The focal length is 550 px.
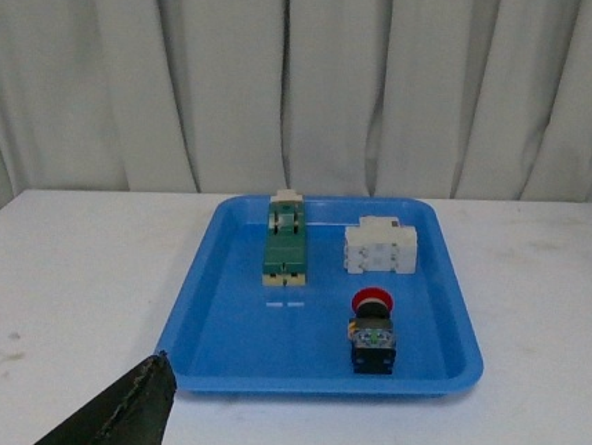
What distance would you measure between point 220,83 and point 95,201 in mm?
236

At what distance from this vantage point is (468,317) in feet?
1.546

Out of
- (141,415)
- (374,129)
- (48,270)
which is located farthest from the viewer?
(374,129)

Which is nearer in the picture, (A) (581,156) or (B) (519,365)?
(B) (519,365)

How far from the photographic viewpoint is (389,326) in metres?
0.457

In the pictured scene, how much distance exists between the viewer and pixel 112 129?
2.381ft

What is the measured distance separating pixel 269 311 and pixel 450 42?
0.361 m

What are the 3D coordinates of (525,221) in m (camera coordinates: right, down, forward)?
(0.290, -0.001, 0.677)

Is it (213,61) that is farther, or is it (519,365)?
(213,61)

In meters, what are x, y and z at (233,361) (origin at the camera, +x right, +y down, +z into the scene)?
(-0.053, 0.119, 0.474)

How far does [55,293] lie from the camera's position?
0.574 metres

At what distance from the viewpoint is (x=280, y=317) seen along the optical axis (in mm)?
525

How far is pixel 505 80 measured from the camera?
63.2 cm

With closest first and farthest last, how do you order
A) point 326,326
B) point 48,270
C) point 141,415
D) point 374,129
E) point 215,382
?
point 141,415 → point 215,382 → point 326,326 → point 48,270 → point 374,129

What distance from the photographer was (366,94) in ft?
2.143

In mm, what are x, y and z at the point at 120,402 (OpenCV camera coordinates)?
(-26, 27, 84)

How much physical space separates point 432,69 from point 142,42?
0.334 metres

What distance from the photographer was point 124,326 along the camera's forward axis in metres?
0.523

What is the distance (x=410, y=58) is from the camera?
63.3 centimetres

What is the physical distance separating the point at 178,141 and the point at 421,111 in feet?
1.004

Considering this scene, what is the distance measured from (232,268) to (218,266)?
0.060ft

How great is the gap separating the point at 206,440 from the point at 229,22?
44.4 cm

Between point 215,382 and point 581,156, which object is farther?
point 581,156
